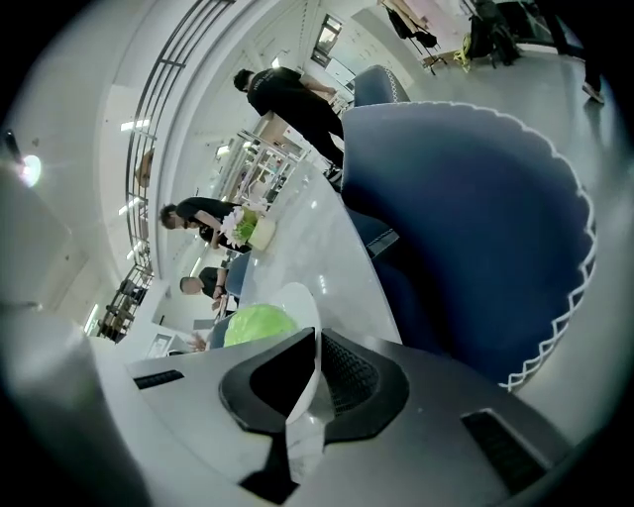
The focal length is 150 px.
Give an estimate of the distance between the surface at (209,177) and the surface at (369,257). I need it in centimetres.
roughly 319.6 centimetres
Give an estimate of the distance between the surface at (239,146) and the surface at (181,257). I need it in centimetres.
roughly 503.3 centimetres
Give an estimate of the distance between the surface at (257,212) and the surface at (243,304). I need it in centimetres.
roughly 38.7 centimetres
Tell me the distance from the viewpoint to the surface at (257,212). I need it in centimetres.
Close to 54.3 centimetres.
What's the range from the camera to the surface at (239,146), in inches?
Approximately 77.2 inches.
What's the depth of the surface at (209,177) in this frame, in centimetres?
About 216.9 centimetres.
